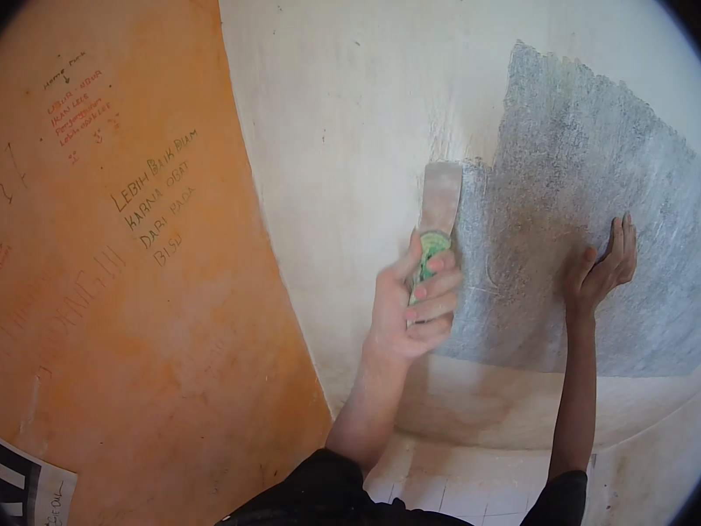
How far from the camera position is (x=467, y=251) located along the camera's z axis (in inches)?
13.05

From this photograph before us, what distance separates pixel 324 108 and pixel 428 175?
5.24 inches

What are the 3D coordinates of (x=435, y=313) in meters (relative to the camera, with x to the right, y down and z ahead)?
(0.080, 0.046, 0.240)

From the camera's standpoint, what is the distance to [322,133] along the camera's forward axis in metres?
0.280

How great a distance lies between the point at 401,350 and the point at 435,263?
93 millimetres

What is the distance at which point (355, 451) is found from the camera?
312mm

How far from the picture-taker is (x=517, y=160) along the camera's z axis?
0.229 metres

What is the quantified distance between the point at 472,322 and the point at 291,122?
0.409m

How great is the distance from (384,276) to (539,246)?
0.701 feet

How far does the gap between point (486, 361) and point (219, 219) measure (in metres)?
0.546

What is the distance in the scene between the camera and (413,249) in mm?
266

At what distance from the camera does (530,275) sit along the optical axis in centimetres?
31.9

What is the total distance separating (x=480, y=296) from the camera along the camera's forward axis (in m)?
0.378

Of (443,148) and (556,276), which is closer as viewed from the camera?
(443,148)

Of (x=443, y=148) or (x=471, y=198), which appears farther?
(x=471, y=198)

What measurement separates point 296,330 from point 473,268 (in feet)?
1.339

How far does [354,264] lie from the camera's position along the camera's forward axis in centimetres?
41.4

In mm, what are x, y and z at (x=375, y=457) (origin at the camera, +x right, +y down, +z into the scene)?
(41, 292, 329)

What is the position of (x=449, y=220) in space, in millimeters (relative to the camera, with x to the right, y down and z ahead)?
(102, -44, 261)

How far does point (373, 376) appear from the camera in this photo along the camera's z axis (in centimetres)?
28.8
